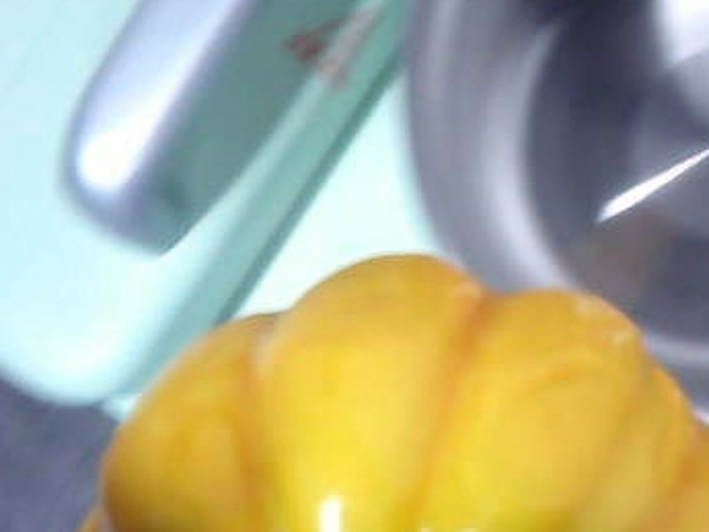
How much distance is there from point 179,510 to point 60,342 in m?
0.179

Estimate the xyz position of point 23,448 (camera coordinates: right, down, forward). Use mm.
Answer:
(-122, 68, 349)

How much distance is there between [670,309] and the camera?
0.675 ft

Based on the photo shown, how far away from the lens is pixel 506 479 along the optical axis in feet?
0.259

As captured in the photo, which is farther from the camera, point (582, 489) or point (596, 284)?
point (596, 284)

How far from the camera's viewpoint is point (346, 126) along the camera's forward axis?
0.267 metres

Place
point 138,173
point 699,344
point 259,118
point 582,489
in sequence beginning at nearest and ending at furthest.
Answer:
point 582,489
point 699,344
point 138,173
point 259,118

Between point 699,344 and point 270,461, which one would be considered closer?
point 270,461

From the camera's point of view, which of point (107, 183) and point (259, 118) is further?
point (259, 118)

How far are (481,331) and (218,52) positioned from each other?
0.141 metres

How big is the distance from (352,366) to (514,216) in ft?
0.354

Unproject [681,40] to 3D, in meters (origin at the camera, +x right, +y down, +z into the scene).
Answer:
(0.080, -0.055, 0.227)

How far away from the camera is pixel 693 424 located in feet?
0.301

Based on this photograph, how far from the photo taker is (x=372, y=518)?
0.263ft

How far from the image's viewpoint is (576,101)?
21.3cm

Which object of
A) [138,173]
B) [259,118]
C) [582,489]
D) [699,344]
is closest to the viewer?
[582,489]

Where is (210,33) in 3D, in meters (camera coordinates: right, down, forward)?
(-0.031, -0.050, 0.211)

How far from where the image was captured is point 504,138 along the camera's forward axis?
0.188m

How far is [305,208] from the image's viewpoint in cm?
27.5

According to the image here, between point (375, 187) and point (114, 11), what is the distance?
0.269 feet

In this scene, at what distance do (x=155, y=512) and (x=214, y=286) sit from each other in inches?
6.79

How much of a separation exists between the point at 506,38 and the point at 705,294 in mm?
76

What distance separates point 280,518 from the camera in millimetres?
83
